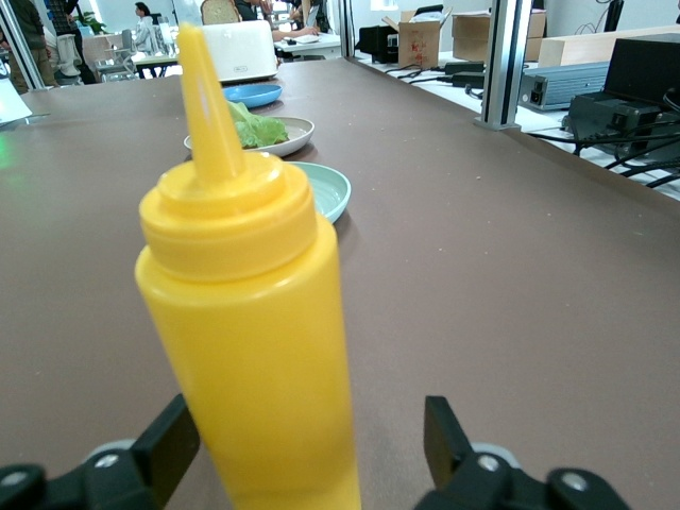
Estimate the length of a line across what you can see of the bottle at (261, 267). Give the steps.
True size ≈ 4.4 cm
Opposite edges: (136, 279), (338, 261)
Apparent size = √((338 - 136)² + (279 - 261)²) = 203 px
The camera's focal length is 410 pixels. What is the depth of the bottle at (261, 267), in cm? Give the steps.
Distance from the camera = focal length × true size / apparent size = 410 × 4.4 / 203 = 8.9 cm
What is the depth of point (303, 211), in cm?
8.7
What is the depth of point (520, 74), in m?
0.614
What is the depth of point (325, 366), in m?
0.104
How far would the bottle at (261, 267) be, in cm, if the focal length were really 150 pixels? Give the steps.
Distance from the camera = focal length × true size / apparent size = 150 × 4.4 / 203 = 3.3 cm
